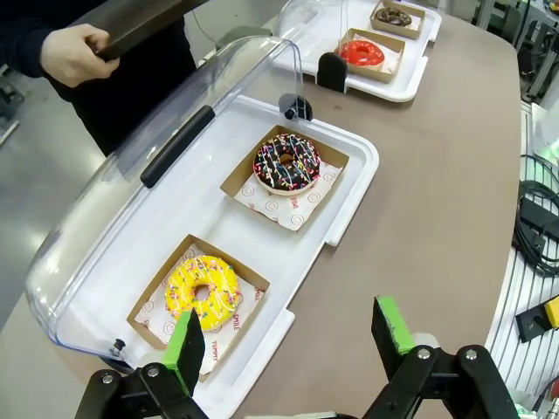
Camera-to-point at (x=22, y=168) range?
185.2 centimetres
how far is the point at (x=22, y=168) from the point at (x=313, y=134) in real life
246.1 centimetres
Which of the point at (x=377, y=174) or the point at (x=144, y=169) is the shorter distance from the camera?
the point at (x=144, y=169)
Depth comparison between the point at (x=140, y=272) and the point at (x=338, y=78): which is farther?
the point at (x=338, y=78)
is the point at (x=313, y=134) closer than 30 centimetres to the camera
no
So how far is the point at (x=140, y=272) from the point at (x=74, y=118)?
227.5 centimetres
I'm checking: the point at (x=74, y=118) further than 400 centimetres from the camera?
no
